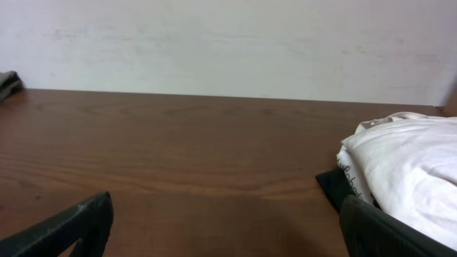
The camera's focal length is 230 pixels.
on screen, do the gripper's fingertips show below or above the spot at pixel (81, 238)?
above

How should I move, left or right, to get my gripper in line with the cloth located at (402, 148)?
right

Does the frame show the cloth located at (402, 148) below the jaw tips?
no

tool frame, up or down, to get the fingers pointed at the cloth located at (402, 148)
down

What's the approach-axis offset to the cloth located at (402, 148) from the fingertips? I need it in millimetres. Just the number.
137

